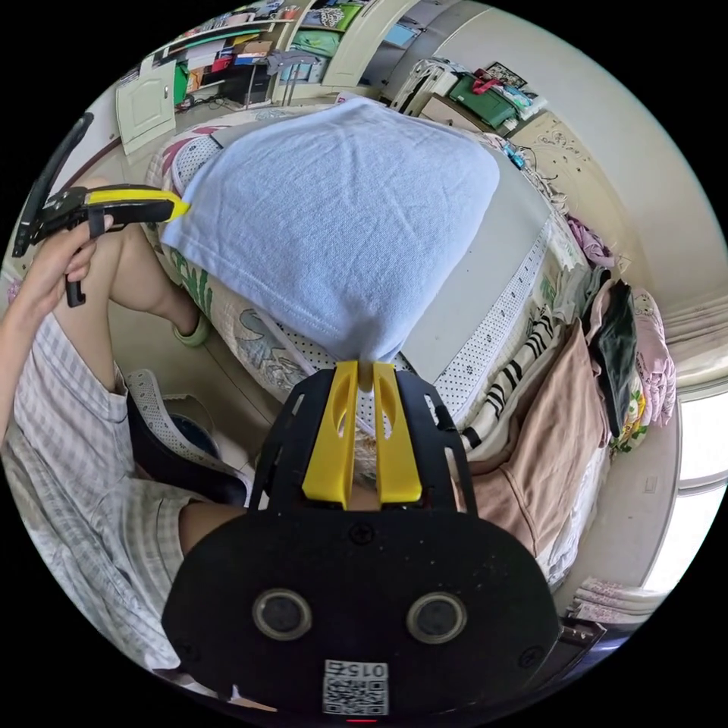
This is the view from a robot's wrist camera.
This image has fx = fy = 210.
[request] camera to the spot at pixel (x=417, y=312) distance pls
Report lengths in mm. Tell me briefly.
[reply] 184 mm.
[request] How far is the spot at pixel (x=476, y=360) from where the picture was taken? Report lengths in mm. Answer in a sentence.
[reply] It's 268 mm away.
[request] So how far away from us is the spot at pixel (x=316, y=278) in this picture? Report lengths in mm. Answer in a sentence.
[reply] It's roughly 169 mm from the lens.
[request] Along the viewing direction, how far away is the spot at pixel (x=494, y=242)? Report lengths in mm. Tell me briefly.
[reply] About 335 mm.
